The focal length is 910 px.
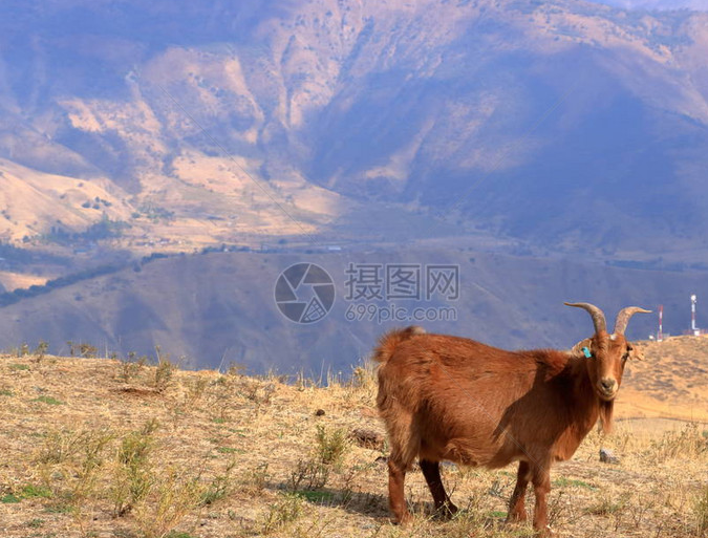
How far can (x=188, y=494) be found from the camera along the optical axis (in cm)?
722

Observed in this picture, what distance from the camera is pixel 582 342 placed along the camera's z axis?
8120 millimetres

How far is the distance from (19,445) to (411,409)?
408 centimetres

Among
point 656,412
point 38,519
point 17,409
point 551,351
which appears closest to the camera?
point 38,519

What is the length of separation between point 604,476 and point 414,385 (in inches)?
151

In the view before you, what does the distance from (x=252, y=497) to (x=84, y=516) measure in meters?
1.58

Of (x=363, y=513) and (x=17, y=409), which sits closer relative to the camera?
(x=363, y=513)

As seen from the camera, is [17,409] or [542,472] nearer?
[542,472]

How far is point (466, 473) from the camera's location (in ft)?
32.8

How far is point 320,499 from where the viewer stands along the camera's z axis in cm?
850

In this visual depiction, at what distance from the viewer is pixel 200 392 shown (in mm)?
12372

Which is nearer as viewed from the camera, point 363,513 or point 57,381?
point 363,513

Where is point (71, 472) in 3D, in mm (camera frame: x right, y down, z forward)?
(-2588, 1868, 8357)

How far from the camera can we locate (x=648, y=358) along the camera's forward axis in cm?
3991

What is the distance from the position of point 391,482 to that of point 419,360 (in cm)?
112

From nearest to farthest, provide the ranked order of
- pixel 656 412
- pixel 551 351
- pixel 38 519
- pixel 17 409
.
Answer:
1. pixel 38 519
2. pixel 551 351
3. pixel 17 409
4. pixel 656 412

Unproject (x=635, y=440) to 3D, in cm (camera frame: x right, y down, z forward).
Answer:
(429, 263, 1380)

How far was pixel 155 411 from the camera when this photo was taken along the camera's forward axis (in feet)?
37.5

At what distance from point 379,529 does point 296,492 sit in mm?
1519

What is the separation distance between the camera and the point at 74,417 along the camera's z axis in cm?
1070

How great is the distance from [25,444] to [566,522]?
5426 millimetres

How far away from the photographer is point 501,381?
26.9ft

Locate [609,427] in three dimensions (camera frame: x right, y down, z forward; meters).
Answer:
(2.28, 1.41, 8.06)
